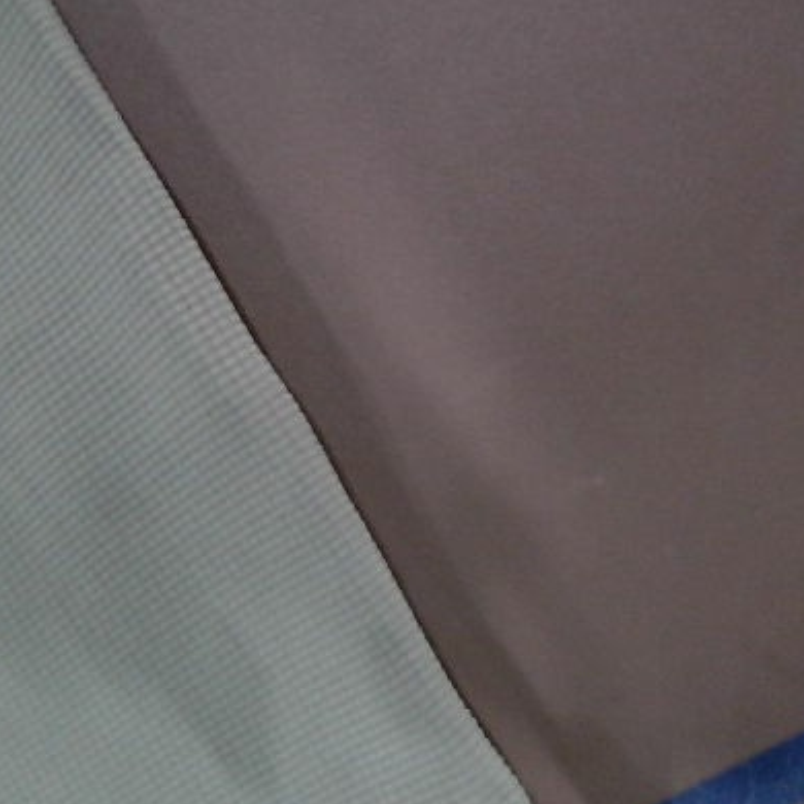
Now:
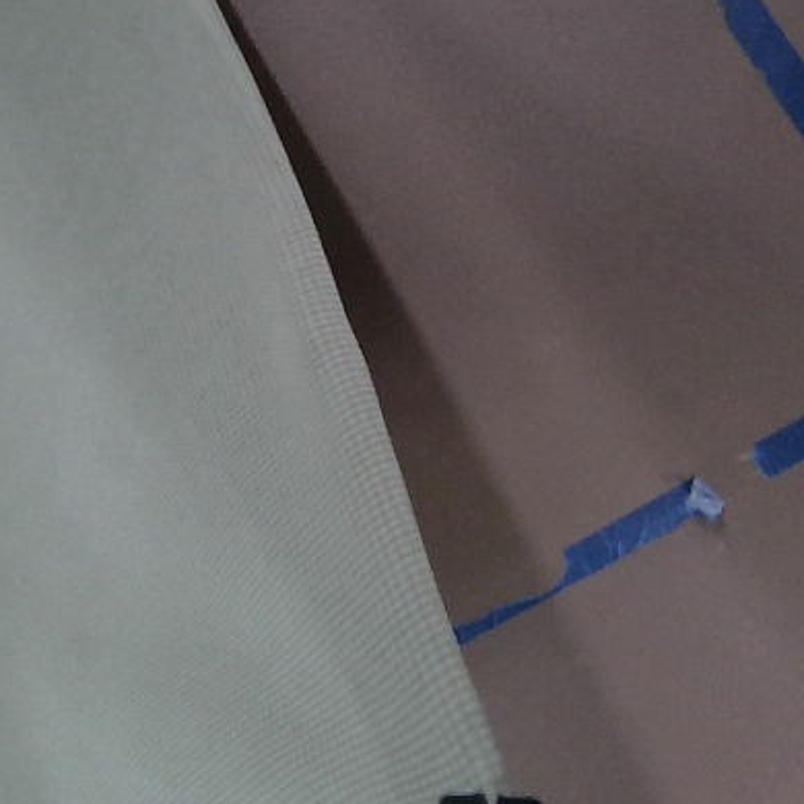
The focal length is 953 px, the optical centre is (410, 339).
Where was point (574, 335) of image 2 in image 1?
[629, 465]
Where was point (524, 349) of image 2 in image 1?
[543, 488]
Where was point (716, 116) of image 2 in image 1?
out of view
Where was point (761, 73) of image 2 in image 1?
out of view
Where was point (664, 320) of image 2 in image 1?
[789, 444]
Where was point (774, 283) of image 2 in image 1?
out of view
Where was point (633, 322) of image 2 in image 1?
[734, 447]
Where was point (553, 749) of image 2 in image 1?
out of view
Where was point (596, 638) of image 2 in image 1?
out of view
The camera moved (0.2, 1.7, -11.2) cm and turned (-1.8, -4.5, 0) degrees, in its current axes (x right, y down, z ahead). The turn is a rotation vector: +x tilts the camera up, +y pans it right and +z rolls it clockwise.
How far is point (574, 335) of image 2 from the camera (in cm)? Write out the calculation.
Match in image 1: (629, 465)
Lens distortion: small
With the camera's turn undone = (629, 465) rotated by (1.8, 4.5, 0) degrees = (708, 437)
Disparity in x = 708 − 574 = 134 px
Pixels from centre = 708 − 410 = 298 px
Depth = (focal length × move right − pixels from centre × move ahead) ÷ disparity = (953 × 0.2 − 298 × (-11.2)) ÷ 134 = (190.6 − (-3337.6)) ÷ 134 = 3528.2 ÷ 134 = 26.3 cm
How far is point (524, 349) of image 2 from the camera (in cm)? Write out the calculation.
Match in image 1: (543, 488)
Lens distortion: small
With the camera's turn undone = (543, 488) rotated by (1.8, 4.5, 0) degrees = (620, 459)
Disparity in y = 459 − 349 = 110 px
Pixels from centre = 459 − 339 = 120 px
Depth = (focal length × move down − pixels from centre × move ahead) ÷ disparity = (953 × 1.7 − 120 × (-11.2)) ÷ 110 = (1620.1 − (-1344)) ÷ 110 = 2964.1 ÷ 110 = 26.9 cm
